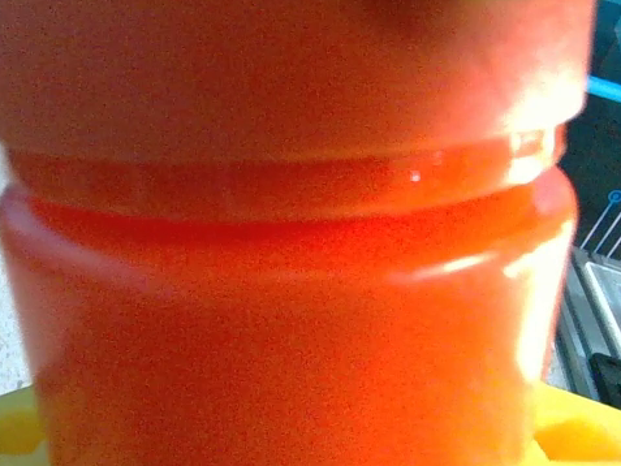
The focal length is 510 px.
Between the spot at (568, 445) and the spot at (30, 233), the one lying at greater depth is the spot at (568, 445).
Along the camera's viewing axis, the spot at (190, 124) is 4.2 cm out.
Measured point to point, the spot at (216, 296) and the spot at (223, 124) are 1.5 cm apart.
The estimated depth of the spot at (538, 270) from the camera is 5.1 cm.
The distance from the camera to the spot at (216, 296) is 4.4 cm.
Measured from the camera, the spot at (522, 139) is 5.0 cm away.
The picture puts the spot at (223, 124) at a depth of 4.2 cm.
